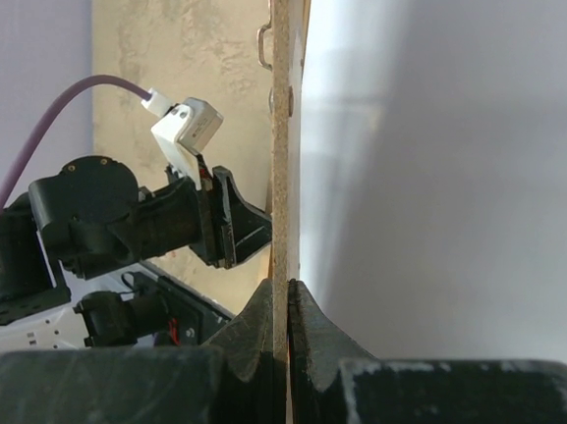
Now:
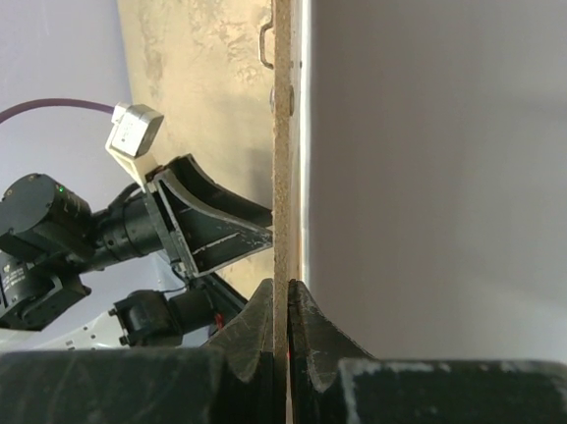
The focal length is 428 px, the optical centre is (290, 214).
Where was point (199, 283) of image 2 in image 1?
[152, 288]
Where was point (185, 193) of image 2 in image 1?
moved
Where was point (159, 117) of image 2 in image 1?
moved
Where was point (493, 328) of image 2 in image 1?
[457, 284]
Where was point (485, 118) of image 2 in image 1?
[457, 120]
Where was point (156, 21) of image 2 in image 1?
[140, 35]
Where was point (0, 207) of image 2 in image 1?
moved
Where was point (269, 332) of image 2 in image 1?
on the gripper
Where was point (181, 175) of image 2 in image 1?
moved
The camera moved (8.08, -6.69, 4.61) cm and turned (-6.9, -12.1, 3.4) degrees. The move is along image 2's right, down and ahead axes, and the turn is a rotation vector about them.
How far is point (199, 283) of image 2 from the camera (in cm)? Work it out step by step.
Match in image 1: (152, 288)
Lens distortion: small
Corrected for the turn = (152, 288) rotated by (6.9, 12.1, -3.4) degrees = (251, 239)
Shift in x = 251 - 199 = 52 px
Pixels from centre = 251 - 290 = -39 px
Depth = (focal length * move right - pixels from centre * move ahead) / shift = (428 * 8.08 - (-39) * 4.61) / 52 = (3458.24 - (-179.79)) / 52 = 3638.03 / 52 = 70.0 cm
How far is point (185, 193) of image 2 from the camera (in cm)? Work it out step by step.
Match in image 1: it moved, so can't triangulate
Estimated depth ≈ 37.1 cm
